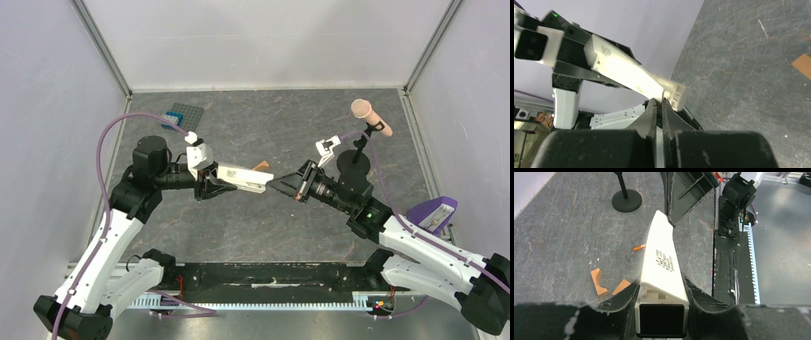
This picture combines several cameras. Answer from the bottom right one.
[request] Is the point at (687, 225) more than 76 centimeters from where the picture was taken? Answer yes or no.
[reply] No.
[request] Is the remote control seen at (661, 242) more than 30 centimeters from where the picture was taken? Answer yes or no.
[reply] No.
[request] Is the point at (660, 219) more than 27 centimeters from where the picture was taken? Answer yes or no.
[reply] No.
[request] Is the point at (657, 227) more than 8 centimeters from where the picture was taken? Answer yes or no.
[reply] Yes.
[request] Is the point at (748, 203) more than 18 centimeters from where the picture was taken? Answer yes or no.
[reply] Yes.
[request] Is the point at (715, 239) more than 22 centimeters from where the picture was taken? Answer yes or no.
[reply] Yes.
